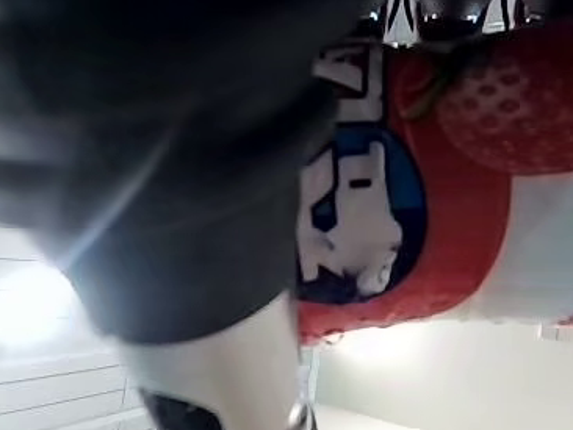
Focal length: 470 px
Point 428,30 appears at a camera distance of 10 centimeters.
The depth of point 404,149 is 8 centimeters.
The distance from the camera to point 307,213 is 8 centimeters.
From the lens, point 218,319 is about 7 centimeters away.
